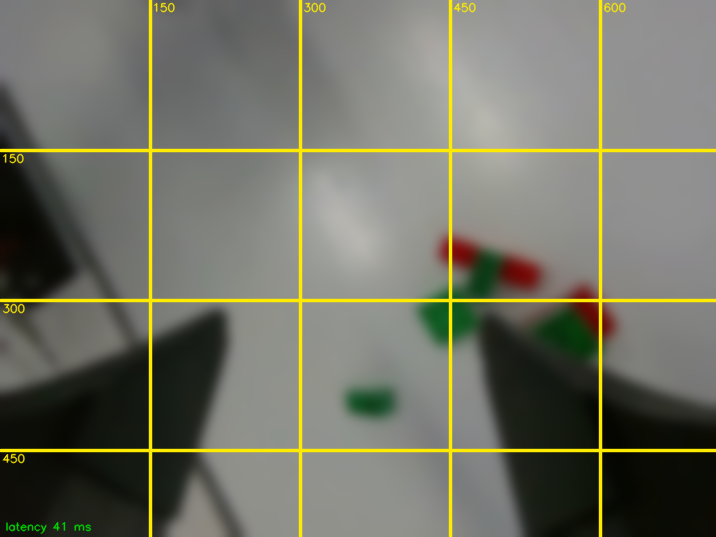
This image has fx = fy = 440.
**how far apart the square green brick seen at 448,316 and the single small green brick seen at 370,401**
approx 8.6 cm

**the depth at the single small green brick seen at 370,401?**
I'd say 31.8 cm.

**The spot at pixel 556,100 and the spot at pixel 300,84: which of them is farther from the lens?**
The spot at pixel 300,84 is deeper.

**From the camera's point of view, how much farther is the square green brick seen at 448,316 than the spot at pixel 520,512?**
The square green brick seen at 448,316 sits 18.2 cm further back.

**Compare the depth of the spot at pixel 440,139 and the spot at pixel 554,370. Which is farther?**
Probably the spot at pixel 440,139.

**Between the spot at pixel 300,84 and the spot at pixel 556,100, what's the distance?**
Just about 18.3 cm.

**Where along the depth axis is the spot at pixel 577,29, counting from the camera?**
About 27.3 cm from the camera.

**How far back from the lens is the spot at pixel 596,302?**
That's 27.1 cm.

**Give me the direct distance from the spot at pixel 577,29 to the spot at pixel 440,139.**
Estimated: 10.6 cm.

